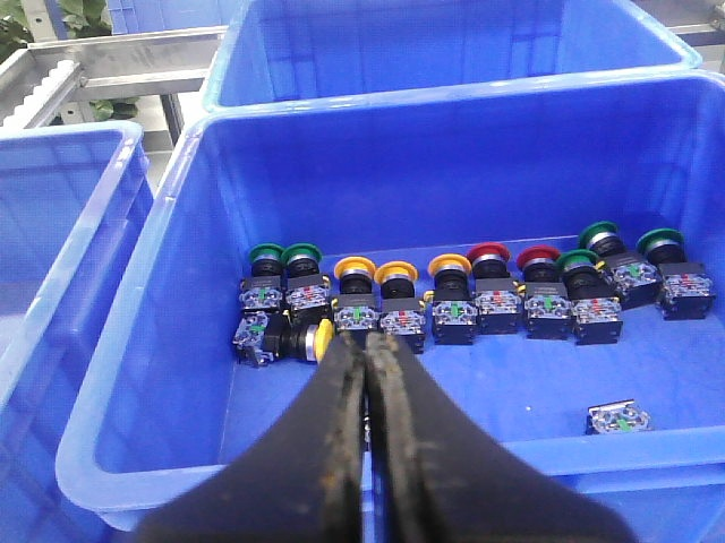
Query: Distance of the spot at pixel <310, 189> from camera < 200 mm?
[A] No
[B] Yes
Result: A
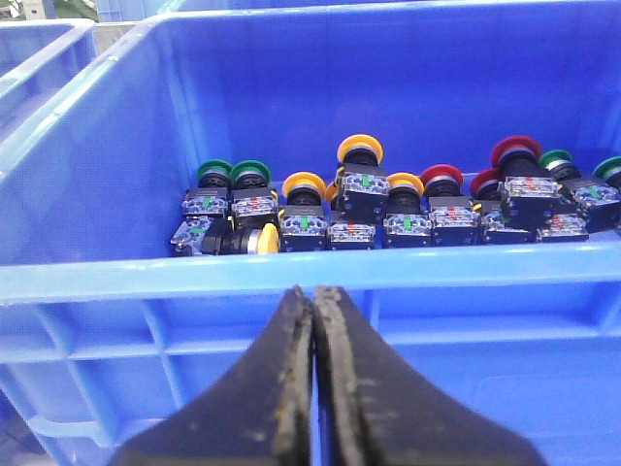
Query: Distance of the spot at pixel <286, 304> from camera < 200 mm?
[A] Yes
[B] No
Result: A
